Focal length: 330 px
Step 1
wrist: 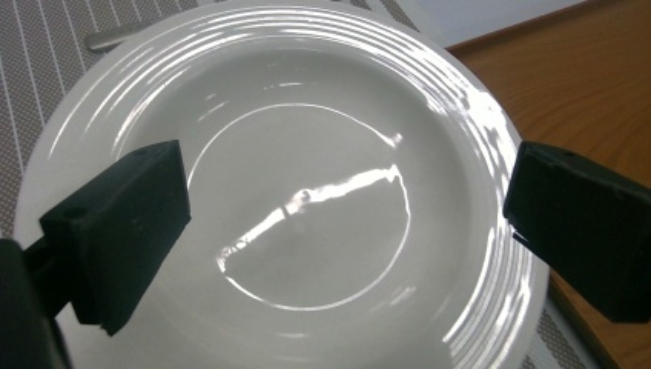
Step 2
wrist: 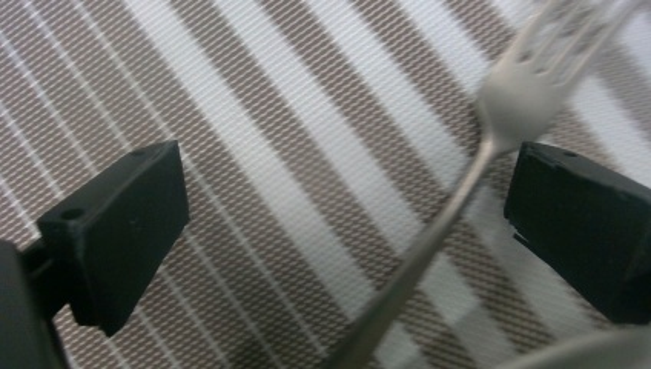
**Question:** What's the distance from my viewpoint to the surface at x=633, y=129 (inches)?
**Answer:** About 3.8 inches

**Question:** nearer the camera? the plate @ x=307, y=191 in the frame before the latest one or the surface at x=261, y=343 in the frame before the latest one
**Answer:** The surface at x=261, y=343 in the frame before the latest one

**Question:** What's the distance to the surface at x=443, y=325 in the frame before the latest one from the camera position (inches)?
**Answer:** About 5.1 inches

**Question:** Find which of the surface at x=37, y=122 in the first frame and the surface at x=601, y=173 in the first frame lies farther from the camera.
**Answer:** The surface at x=37, y=122 in the first frame

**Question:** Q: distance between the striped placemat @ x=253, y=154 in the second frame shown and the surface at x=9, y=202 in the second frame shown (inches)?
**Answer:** About 3.0 inches

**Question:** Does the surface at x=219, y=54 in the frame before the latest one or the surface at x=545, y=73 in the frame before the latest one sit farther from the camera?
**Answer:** The surface at x=545, y=73 in the frame before the latest one

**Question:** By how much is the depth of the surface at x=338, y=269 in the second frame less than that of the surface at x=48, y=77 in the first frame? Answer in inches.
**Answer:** 3.3 inches

